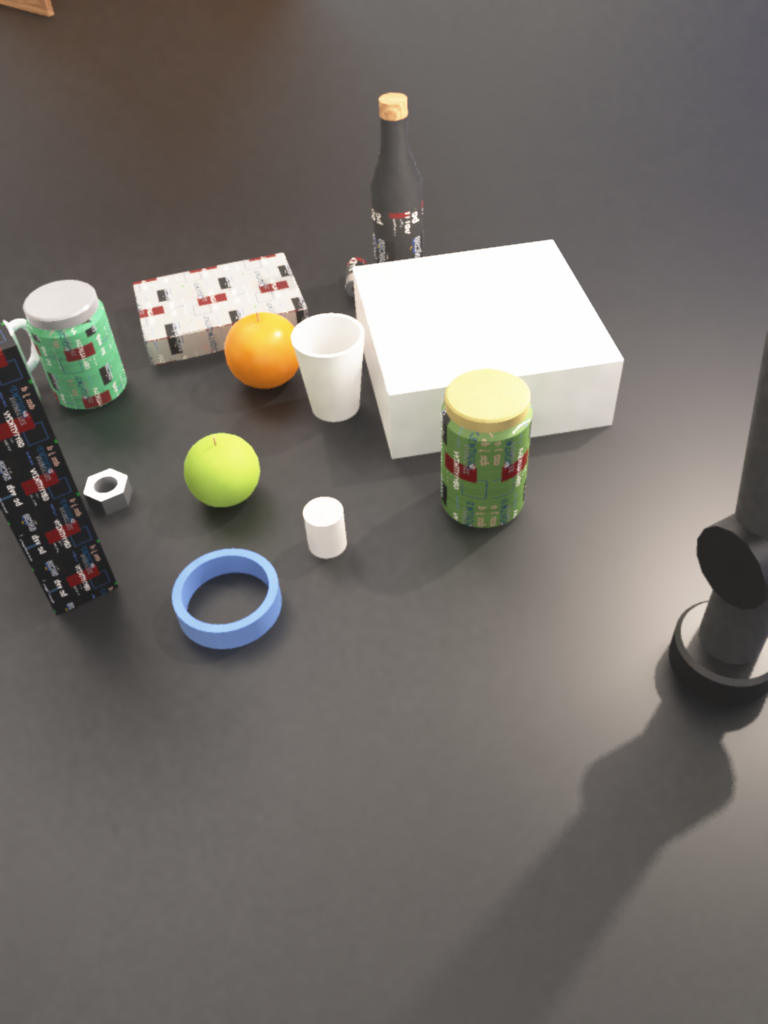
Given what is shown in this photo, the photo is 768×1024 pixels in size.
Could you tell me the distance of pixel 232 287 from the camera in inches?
42.54

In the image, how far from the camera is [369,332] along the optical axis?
93.4 cm

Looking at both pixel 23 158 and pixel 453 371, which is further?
pixel 23 158

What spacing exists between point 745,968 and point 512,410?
1.424 ft

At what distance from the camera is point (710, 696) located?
0.70 m

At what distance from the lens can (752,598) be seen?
60.5cm

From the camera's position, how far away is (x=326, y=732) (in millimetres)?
703

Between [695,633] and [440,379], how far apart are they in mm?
332

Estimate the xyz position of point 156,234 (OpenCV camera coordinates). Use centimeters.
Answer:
(-31.5, -38.4, 124.2)

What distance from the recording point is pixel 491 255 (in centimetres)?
100.8

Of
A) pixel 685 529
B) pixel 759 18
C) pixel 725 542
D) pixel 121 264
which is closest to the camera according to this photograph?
pixel 725 542

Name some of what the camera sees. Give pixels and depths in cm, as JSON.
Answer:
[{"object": "nut", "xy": [105, 485], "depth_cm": 89.2}]

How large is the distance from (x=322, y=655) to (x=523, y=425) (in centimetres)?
25.8

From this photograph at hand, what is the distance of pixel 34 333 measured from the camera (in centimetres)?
91.7

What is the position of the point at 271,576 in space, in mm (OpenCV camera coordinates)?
(-98, 56, 782)

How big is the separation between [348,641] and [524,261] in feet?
1.61

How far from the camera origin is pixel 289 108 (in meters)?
1.51

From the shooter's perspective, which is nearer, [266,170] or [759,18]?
[266,170]
